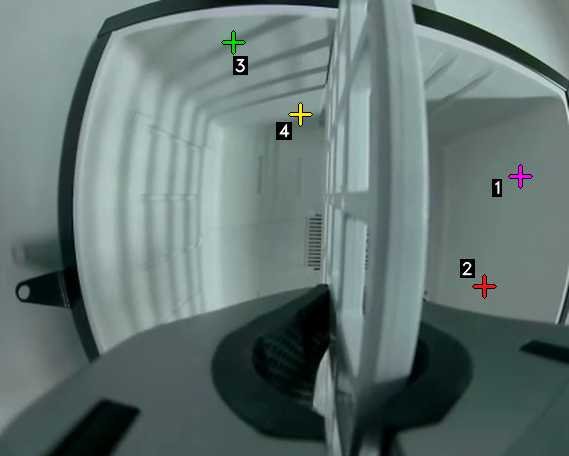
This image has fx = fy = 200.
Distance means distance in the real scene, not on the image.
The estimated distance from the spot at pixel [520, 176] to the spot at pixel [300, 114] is 280mm.
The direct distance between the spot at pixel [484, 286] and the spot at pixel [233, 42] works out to 392mm.
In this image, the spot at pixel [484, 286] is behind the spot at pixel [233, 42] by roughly 97mm.
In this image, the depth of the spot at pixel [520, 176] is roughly 133mm.
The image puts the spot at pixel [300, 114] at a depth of 214mm.
